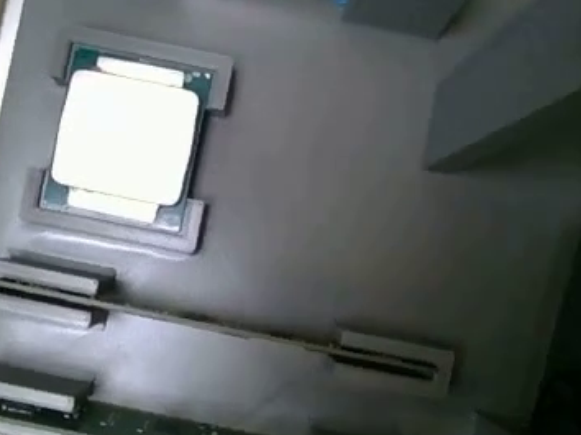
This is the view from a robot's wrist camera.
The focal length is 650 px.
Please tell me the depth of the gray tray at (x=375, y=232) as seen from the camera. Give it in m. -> about 0.220 metres
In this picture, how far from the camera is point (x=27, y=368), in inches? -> about 8.1 inches
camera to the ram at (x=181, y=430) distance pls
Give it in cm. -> about 20.0 centimetres
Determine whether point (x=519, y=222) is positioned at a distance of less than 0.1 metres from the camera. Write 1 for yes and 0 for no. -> 0
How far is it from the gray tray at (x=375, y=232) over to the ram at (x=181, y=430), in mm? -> about 91 millimetres
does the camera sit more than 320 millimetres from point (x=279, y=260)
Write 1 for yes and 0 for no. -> 0
